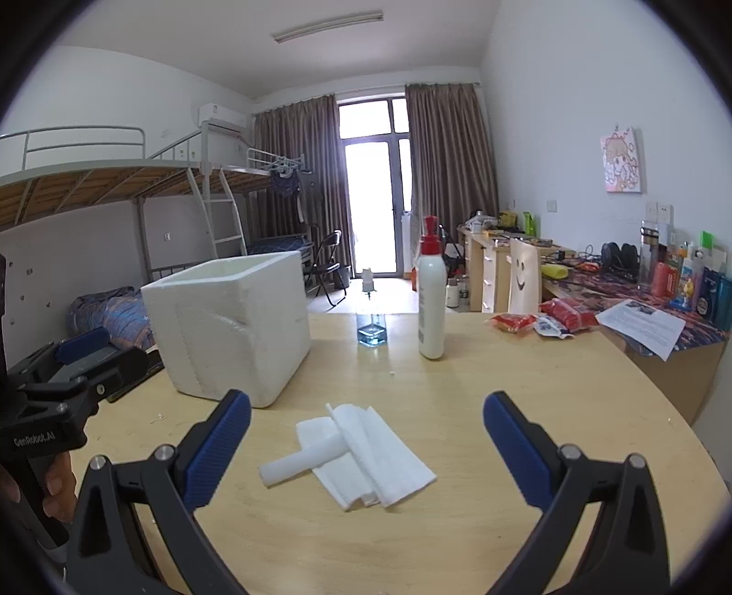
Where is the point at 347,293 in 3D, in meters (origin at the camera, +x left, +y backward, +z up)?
(0.235, -3.387, 0.226)

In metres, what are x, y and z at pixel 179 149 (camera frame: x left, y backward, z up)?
(2.029, -2.156, 1.763)

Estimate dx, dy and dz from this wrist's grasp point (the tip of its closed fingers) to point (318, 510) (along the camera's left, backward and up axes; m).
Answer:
(0.040, -0.053, -0.122)

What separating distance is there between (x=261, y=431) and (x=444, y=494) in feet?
0.65

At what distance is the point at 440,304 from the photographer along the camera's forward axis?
36.7cm

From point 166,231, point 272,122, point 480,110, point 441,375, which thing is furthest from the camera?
point 272,122

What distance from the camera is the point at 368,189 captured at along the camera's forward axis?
3.63 meters

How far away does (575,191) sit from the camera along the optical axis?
4.056 ft

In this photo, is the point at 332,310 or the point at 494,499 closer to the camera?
the point at 494,499

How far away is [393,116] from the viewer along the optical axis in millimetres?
3189

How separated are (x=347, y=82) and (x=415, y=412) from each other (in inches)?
169.04

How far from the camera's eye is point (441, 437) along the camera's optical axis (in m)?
0.25

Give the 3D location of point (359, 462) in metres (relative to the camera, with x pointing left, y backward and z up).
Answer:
(0.006, -0.219, -0.130)

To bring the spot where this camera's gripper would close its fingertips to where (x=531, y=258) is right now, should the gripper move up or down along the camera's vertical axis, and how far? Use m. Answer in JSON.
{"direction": "up", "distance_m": 0.214}

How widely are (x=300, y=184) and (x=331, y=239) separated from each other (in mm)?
958

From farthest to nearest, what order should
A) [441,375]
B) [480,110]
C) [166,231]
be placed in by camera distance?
[480,110]
[166,231]
[441,375]

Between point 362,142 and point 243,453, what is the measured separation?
158.92 inches

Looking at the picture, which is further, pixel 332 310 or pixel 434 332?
pixel 332 310

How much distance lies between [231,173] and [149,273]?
122.5 cm

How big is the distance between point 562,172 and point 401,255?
261.6 centimetres

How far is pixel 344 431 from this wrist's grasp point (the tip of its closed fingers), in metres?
0.14

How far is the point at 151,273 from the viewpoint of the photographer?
6.872 ft

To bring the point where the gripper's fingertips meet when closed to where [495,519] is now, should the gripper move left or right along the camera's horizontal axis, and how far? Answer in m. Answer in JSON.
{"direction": "right", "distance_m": 0.097}

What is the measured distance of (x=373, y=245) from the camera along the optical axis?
3.88m

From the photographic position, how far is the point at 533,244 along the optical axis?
4.972 ft

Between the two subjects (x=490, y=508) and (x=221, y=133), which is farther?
(x=221, y=133)

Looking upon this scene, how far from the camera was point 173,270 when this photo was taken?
83.13 inches
